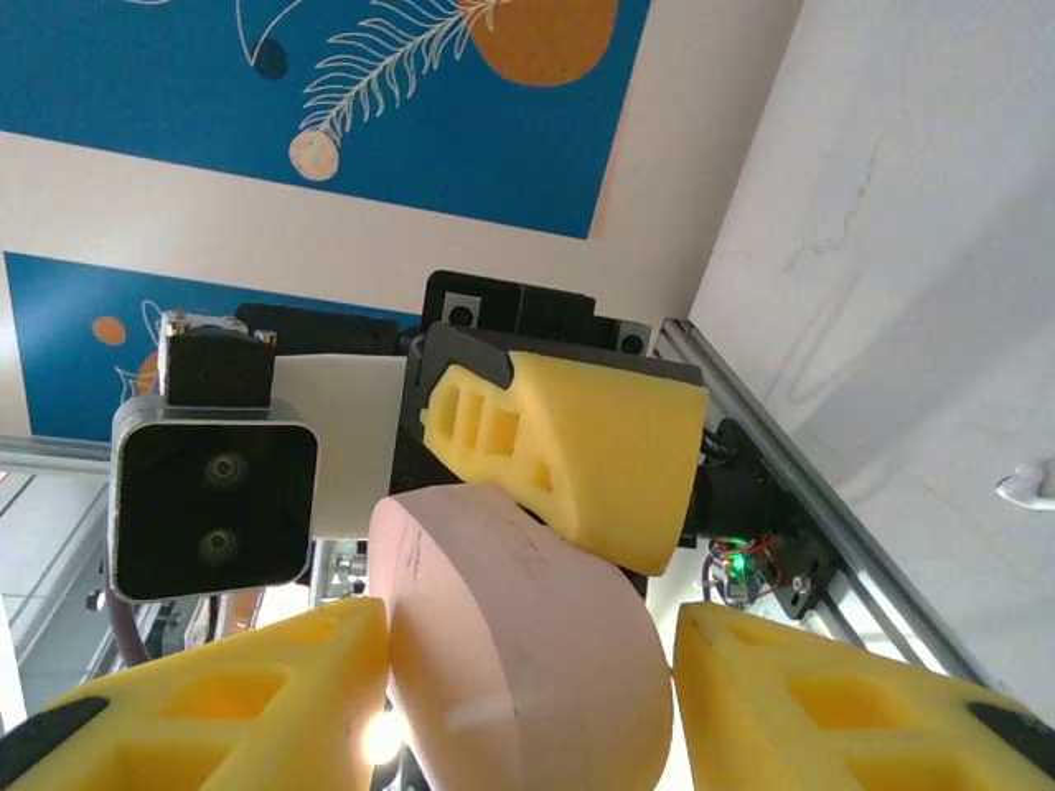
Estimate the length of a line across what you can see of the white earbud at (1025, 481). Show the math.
Physical size ≈ 2.3 cm
Opposite edges: (1025, 463), (1025, 508)
Size in the image = 508 - 463 = 45 px
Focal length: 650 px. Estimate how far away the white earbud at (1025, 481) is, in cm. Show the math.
Depth = focal length * physical size / size in the image = 650 * 2.3 / 45 = 33.2 cm
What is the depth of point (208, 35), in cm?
60.4
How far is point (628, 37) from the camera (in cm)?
64.4
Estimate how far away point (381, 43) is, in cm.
62.3
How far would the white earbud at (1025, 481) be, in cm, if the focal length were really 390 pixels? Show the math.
Depth = focal length * physical size / size in the image = 390 * 2.3 / 45 = 19.9 cm
